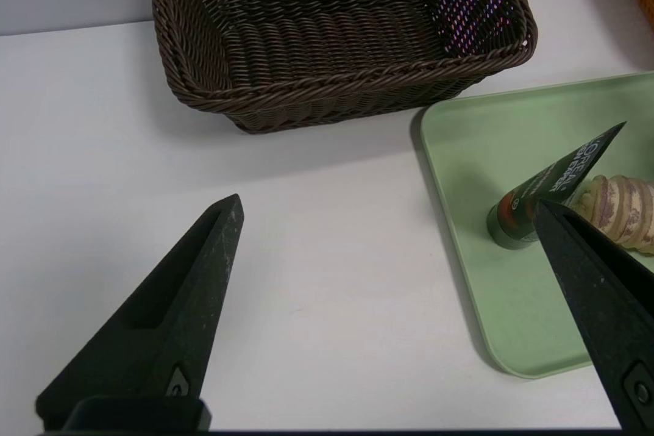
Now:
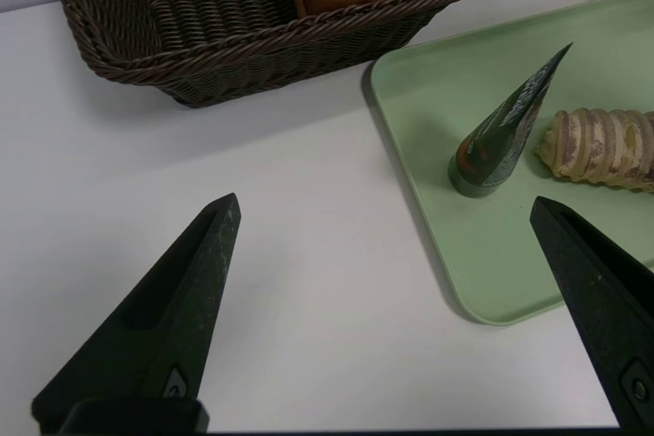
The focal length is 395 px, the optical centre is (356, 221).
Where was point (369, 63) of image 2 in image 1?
[420, 109]
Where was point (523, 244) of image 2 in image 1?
[554, 299]
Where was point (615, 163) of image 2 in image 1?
[650, 232]
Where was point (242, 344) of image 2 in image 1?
[276, 367]
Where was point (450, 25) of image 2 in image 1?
[498, 82]
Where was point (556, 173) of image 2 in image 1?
hidden
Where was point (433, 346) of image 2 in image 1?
[460, 390]
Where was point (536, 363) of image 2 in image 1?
[559, 419]
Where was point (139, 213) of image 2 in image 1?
hidden
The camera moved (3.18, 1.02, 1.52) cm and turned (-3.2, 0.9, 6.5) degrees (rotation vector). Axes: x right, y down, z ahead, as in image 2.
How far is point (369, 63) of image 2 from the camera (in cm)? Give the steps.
Same point in image 1: (420, 109)
Lens distortion: small
With the camera's turn undone = (420, 109) rotated by (3.2, -0.9, -6.5) degrees = (400, 79)
Disparity in x = 400 - 369 = 31 px
Pixels from centre = 400 - 356 = 44 px
Depth = (focal length * move right - pixels from centre * move ahead) / disparity = (395 * 3.18 - 44 * 1.52) / 31 = (1256.1 - 66.88) / 31 = 1189.22 / 31 = 38.4 cm
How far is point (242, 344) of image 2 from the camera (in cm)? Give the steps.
Same point in image 1: (276, 367)
Lens distortion: small
With the camera's turn undone = (276, 367) rotated by (3.2, -0.9, -6.5) degrees = (287, 351)
Disparity in x = 287 - 242 = 45 px
Pixels from centre = 287 - 356 = -69 px
Depth = (focal length * move right - pixels from centre * move ahead) / disparity = (395 * 3.18 - (-69) * 1.52) / 45 = (1256.1 - (-104.88)) / 45 = 1360.98 / 45 = 30.2 cm
